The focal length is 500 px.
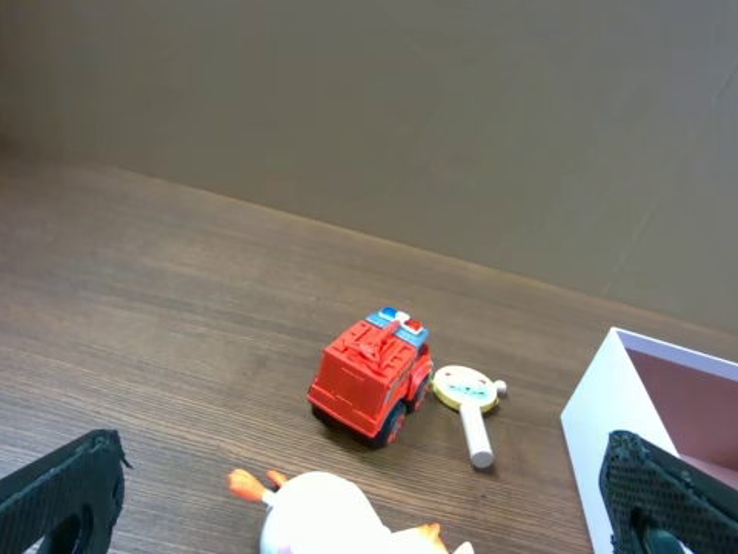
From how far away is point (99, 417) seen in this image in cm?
29.9

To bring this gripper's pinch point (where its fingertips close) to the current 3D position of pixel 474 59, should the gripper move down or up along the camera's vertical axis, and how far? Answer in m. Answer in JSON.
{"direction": "up", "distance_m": 0.262}

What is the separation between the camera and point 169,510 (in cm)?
25.9

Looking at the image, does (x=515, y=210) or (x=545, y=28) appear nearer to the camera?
(x=545, y=28)

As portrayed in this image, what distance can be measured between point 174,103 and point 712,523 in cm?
63.4

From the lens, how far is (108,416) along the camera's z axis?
30.1 centimetres

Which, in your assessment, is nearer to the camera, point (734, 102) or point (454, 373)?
point (454, 373)

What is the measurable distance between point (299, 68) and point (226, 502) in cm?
44.9

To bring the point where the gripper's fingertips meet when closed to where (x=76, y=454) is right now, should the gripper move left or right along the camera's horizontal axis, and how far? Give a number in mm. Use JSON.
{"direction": "left", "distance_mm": 46}

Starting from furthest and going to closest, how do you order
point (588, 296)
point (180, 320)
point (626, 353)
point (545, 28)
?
point (588, 296) → point (545, 28) → point (180, 320) → point (626, 353)

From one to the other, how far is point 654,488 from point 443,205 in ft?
1.77

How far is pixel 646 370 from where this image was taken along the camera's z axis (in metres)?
0.36

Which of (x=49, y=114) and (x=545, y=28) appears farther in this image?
(x=49, y=114)

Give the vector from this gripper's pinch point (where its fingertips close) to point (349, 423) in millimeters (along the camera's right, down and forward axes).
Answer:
(-11, 59, 221)

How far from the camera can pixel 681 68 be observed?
19.70 inches

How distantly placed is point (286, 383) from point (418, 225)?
1.034 ft

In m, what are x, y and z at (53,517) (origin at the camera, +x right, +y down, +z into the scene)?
(-0.048, 0.036, 0.074)

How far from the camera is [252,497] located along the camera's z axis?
0.764 feet

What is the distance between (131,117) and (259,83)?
0.557 feet

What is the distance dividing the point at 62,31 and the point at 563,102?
1.858 ft

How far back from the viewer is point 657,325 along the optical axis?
60.0 cm

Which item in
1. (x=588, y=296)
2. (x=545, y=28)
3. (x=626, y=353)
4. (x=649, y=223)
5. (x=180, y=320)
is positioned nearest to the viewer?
(x=626, y=353)

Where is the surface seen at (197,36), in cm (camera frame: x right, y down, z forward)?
(-18.9, -26.6, 54.7)

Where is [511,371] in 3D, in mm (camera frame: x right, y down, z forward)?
(126, 84, 444)

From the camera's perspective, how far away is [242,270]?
48.6 cm

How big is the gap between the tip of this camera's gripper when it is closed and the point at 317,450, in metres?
0.24

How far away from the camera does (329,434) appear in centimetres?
33.1
